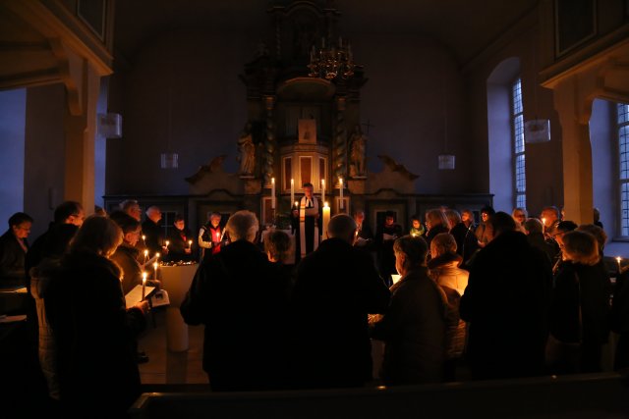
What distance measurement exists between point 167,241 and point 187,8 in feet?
29.0

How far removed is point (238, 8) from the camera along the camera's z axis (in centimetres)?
1234

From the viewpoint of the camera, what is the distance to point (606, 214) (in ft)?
31.8

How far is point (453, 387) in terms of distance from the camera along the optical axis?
158 cm

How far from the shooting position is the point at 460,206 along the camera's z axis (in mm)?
12266

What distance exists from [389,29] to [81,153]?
35.0 feet

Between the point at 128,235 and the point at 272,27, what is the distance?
35.8 feet

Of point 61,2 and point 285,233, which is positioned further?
point 61,2

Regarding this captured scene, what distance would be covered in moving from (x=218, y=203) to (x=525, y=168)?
8067 mm

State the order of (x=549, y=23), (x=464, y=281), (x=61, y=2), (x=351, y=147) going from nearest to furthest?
(x=464, y=281), (x=61, y=2), (x=549, y=23), (x=351, y=147)

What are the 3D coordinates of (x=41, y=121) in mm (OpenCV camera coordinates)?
(-5405, -1753, 8727)

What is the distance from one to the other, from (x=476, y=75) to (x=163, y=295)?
13.2 metres

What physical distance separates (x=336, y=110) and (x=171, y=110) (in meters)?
5.34

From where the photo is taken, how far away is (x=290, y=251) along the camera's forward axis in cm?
277

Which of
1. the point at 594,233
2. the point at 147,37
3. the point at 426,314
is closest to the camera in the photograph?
the point at 426,314

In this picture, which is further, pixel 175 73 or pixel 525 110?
pixel 175 73

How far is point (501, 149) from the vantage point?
513 inches

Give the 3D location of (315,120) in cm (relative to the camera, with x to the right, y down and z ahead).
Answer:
(4, -231, 1136)

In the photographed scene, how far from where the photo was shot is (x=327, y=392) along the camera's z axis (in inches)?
60.8

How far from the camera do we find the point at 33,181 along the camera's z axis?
27.9ft

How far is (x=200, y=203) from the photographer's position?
11.4 meters

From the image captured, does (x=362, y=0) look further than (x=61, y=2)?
Yes

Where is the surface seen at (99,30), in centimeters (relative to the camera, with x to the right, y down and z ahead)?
(-276, -230, 566)
